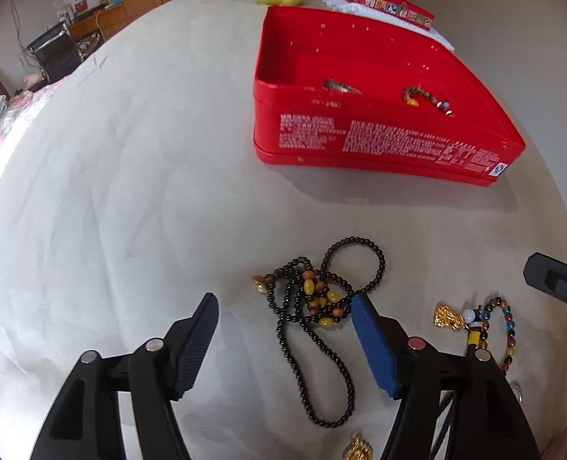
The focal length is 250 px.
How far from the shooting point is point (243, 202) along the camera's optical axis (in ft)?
0.528

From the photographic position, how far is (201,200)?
0.523 feet

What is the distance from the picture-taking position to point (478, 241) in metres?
0.161

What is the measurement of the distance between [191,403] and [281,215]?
5.10 inches

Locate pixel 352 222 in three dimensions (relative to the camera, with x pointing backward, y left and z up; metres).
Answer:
(-0.160, -0.047, 0.005)

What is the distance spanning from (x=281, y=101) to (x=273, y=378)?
0.506 feet

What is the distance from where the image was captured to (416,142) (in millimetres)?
148

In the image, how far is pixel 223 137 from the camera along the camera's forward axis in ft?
0.609

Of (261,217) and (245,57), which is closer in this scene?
(261,217)

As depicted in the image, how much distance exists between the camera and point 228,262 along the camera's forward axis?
14.3cm

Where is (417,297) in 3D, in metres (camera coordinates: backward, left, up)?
(-0.140, -0.089, -0.044)

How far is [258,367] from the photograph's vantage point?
0.118 m

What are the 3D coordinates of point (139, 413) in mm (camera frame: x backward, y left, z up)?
(-42, 38, -48)

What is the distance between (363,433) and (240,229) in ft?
0.496

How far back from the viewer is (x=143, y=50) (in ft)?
0.893

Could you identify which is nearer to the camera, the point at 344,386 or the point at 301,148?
the point at 344,386

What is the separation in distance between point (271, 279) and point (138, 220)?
10.2 cm

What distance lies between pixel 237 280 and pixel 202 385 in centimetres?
6.6

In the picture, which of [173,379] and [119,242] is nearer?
[173,379]

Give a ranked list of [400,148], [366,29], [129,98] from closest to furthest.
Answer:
[400,148]
[129,98]
[366,29]

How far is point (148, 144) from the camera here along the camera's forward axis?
0.591 ft

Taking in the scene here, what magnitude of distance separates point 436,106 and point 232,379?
34.9cm

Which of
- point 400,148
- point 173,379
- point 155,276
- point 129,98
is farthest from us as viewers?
point 129,98
